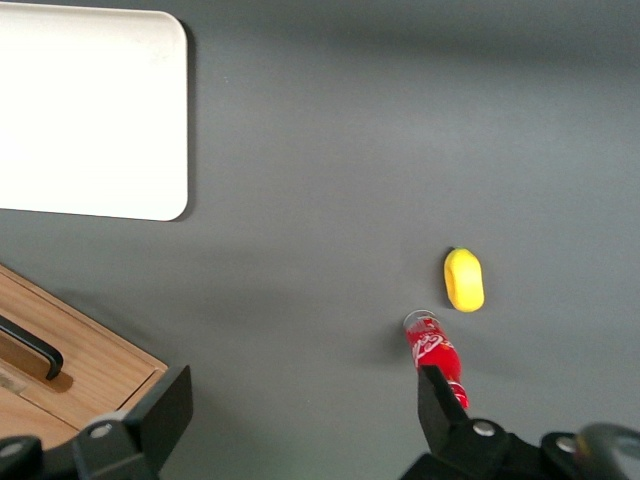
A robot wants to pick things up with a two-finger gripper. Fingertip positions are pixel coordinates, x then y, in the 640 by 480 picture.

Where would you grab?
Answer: [[439, 280], [483, 275]]

